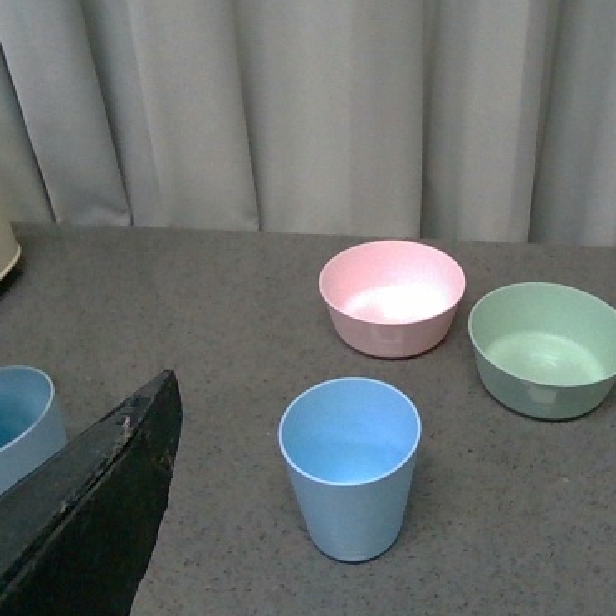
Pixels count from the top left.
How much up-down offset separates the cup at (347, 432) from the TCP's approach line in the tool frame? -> down by 23.8 cm
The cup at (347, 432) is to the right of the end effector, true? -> no
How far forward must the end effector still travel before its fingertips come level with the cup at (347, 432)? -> 21.9 cm
